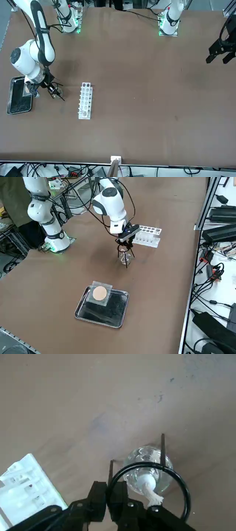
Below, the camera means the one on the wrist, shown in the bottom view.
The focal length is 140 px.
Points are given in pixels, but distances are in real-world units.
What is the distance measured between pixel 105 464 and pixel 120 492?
15.8 cm

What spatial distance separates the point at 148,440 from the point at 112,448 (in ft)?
0.227

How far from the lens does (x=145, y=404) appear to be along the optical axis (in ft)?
0.827

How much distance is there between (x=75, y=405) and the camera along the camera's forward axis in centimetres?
28.0

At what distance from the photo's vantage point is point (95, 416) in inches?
10.76

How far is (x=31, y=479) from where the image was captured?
310 mm

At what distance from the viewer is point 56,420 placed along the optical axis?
292 millimetres

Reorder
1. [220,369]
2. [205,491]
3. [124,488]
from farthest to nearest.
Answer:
[205,491] → [220,369] → [124,488]

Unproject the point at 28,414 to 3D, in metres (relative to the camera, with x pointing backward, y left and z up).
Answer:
(-0.305, 0.196, 0.063)

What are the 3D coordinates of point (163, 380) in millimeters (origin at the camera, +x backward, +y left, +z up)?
(-241, -76, 108)

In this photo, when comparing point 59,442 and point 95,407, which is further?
point 59,442

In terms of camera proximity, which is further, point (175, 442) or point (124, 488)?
point (175, 442)

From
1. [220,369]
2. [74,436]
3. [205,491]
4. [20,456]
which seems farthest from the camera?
[20,456]

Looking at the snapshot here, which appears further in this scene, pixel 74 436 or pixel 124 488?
pixel 74 436

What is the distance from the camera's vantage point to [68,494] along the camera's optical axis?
305mm

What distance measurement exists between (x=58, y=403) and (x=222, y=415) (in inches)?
11.74

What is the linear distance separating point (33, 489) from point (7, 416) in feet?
0.567

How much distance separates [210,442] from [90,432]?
21.3 cm

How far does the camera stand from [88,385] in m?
0.270

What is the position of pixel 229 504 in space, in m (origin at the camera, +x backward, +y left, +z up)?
(-0.242, -0.189, -0.104)

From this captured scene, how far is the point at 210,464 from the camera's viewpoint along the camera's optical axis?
0.789ft

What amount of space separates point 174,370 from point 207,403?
0.254 ft

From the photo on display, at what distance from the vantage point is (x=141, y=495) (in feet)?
0.907
